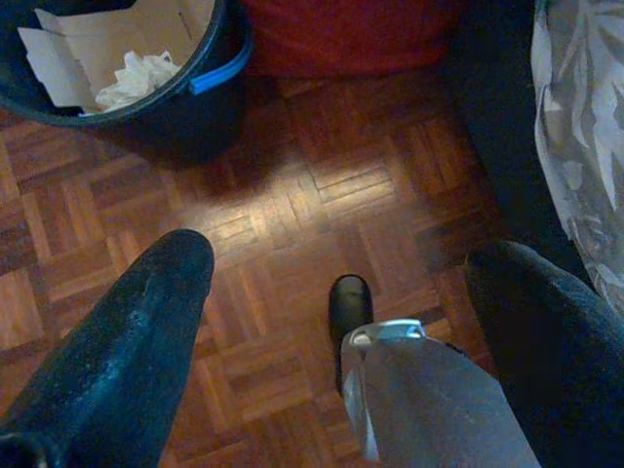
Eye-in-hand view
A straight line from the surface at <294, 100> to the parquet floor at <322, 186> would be 0.155 m long.
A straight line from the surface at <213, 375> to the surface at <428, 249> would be 0.403 m long.
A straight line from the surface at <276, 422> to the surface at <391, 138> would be 0.496 m long.
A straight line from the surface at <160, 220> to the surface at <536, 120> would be 0.560 m long.
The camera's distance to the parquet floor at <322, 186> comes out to 0.654 m.
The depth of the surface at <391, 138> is 0.655 m.
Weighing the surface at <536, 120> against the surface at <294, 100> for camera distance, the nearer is the surface at <536, 120>.
